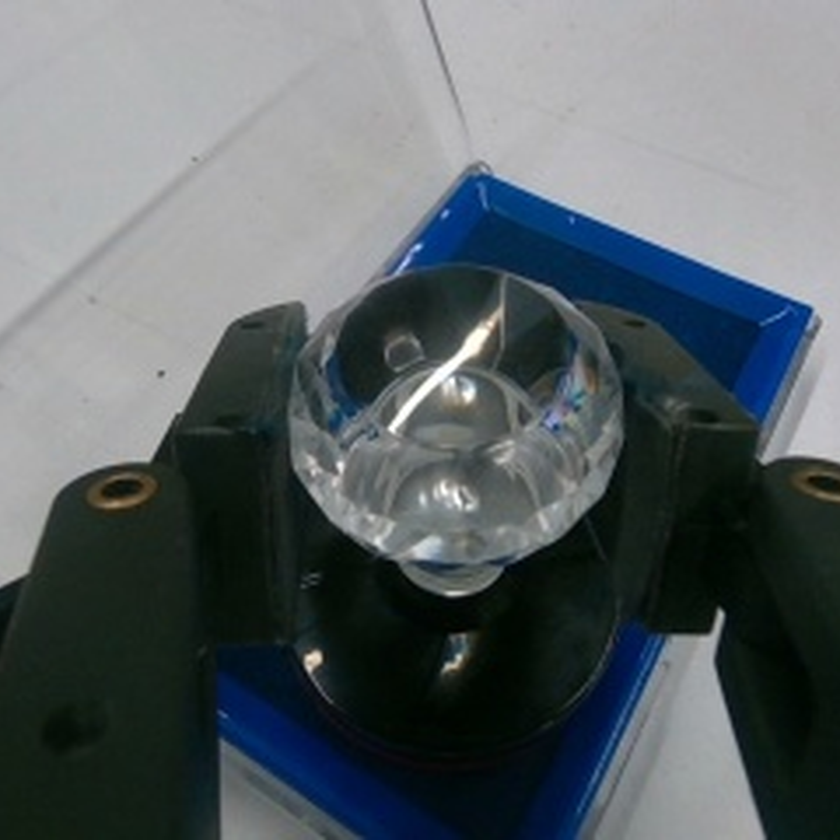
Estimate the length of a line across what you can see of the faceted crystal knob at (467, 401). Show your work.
Actual size ≈ 3.7 cm
Edge pixels: (342, 526), (565, 304)
Apparent size = √((565 - 342)² + (526 - 304)²) = 315 px
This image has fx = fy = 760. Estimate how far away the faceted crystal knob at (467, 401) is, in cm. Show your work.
Distance from the camera = focal length × actual size / apparent size = 760 × 3.7 / 315 = 8.9 cm
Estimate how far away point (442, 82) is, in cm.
22.9
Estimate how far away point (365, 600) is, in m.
0.104
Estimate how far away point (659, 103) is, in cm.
22.3
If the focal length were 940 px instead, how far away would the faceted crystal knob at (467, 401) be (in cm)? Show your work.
Distance from the camera = focal length × actual size / apparent size = 940 × 3.7 / 315 = 11.0 cm
